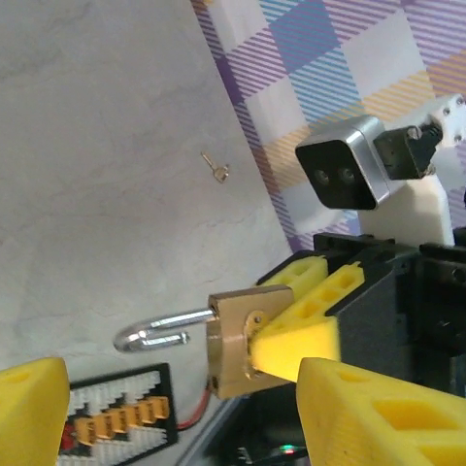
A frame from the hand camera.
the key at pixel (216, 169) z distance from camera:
52.1 centimeters
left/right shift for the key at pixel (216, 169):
Right: 5.0 centimeters
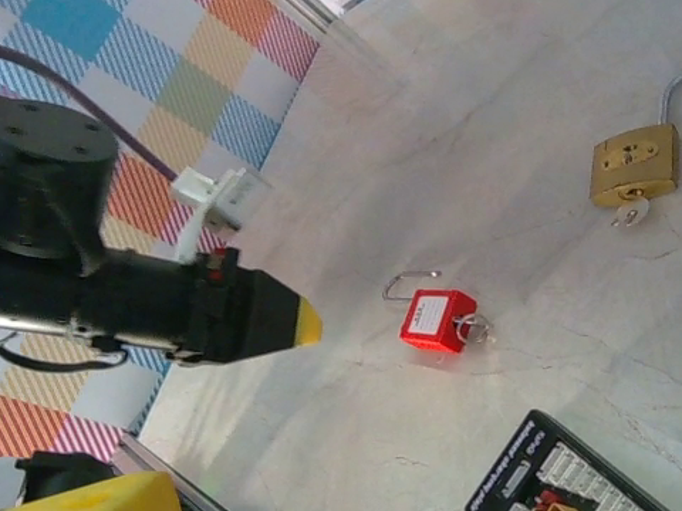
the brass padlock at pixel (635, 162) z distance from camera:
31.2 centimeters
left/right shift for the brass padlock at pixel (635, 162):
Right: 11.7 centimeters
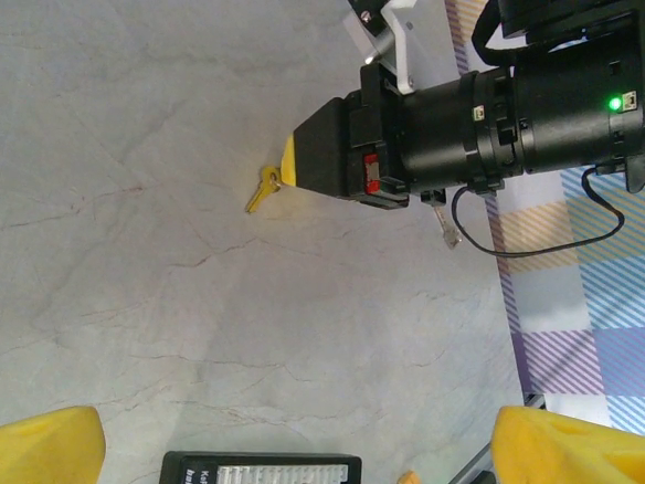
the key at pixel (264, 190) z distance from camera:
29.9 centimeters
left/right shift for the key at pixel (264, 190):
Left: 2.1 centimeters
